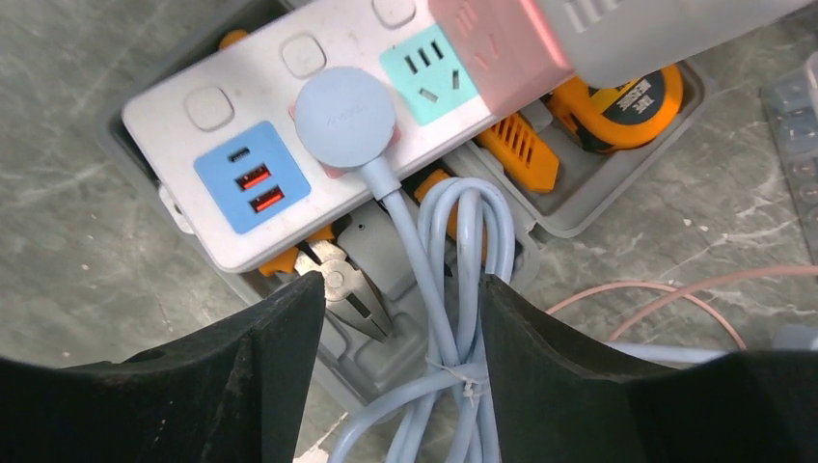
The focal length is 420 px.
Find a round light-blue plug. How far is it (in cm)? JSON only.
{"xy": [344, 108], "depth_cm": 15.0}
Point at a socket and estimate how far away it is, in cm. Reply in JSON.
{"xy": [422, 65], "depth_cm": 17.1}
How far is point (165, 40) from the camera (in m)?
0.223
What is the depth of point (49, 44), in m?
0.219
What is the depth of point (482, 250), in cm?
20.2
